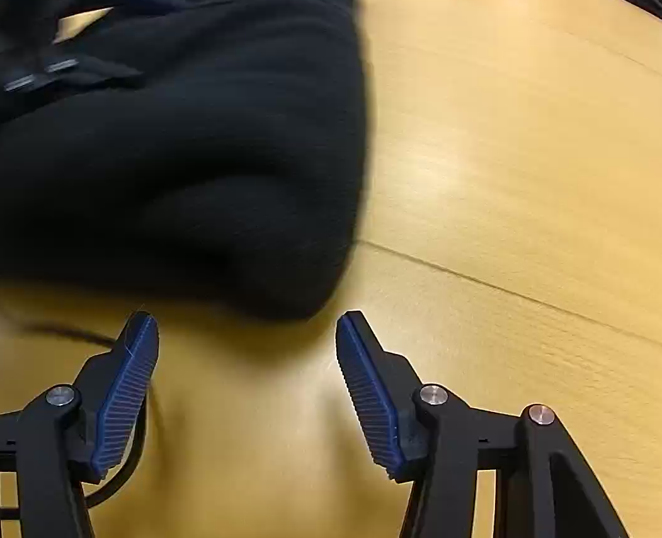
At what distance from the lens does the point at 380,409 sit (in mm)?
84

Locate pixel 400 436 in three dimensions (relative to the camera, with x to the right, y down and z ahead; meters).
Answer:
(0.015, 0.034, 0.074)

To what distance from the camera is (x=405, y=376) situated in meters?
0.092

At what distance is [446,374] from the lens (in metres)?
0.146

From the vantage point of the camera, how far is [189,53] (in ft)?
0.588

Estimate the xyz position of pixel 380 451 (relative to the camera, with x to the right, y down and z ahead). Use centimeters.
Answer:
(1.3, 4.0, 7.9)

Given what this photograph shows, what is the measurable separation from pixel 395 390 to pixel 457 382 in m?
0.069

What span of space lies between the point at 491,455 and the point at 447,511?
0.024 metres

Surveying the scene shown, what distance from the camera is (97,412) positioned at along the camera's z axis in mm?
66

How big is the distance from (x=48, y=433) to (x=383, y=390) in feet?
0.235

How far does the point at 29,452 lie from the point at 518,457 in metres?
0.095

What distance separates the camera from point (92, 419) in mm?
64

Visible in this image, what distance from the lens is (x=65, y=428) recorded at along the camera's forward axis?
59mm

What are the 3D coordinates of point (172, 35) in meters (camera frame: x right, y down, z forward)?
(-0.086, -0.133, 0.178)

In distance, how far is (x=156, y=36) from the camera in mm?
178

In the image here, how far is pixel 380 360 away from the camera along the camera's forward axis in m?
0.098

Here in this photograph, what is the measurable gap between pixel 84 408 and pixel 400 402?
0.223ft
